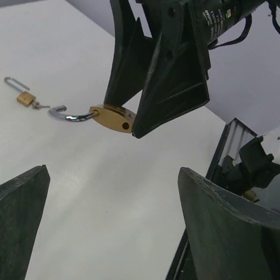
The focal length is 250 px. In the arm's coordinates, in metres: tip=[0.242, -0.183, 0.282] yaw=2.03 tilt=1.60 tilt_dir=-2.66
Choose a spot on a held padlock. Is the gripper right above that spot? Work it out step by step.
Held padlock: pixel (111, 118)
Where the gripper would land: (32, 276)
Gap right in the picture ≈ 0.014 m
Gap up in the picture ≈ 0.096 m
Picture right, in the arm's axes = (cos(yaw), sin(yaw)) = (cos(2.03), sin(2.03)) = (-0.443, 0.896)
Picture up, in the arm's axes = (-sin(yaw), cos(yaw)) = (-0.896, -0.443)
Move = gap right · picture right + gap up · picture up = 0.014 · (-0.443, 0.896) + 0.096 · (-0.896, -0.443) = (-0.092, -0.030) m
New position = tip + move = (0.242, -0.183) + (-0.092, -0.030) = (0.150, -0.213) m
Length of the move = √((-0.092)² + (-0.030)²) = 0.097 m
Lined up (within 0.02 m)? 0.097 ≥ 0.02, so no
